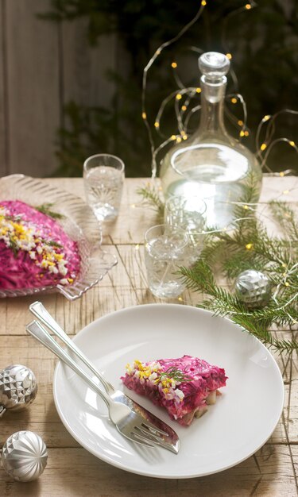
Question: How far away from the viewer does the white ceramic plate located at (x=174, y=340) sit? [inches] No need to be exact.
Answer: The depth is 48 inches.

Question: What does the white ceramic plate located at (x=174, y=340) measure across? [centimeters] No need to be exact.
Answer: Something like 23 centimeters.

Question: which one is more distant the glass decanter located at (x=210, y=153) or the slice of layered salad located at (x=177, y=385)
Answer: The glass decanter lies farther out.

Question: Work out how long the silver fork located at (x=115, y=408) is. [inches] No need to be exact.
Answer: Roughly 8 inches.

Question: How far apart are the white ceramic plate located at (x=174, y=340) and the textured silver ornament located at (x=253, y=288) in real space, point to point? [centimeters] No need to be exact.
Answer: I'd say 11 centimeters.

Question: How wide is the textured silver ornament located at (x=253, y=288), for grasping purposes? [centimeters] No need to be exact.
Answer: The textured silver ornament located at (x=253, y=288): about 4 centimeters.

